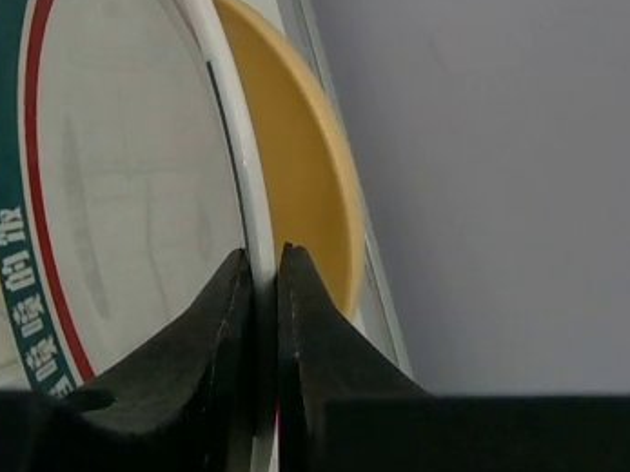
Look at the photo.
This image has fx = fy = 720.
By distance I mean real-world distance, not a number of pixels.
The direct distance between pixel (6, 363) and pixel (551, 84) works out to 350 mm.
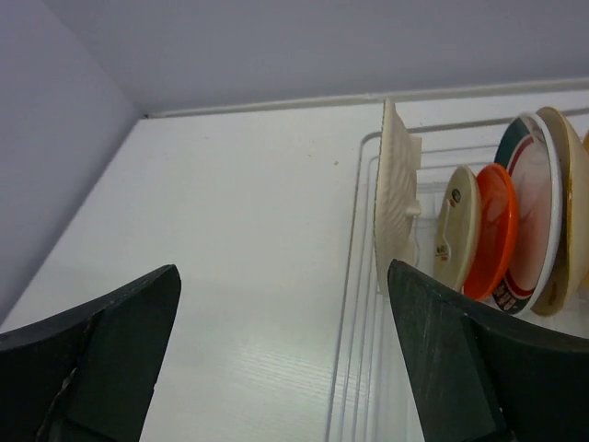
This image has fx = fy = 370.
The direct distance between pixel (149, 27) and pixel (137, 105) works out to 272 mm.
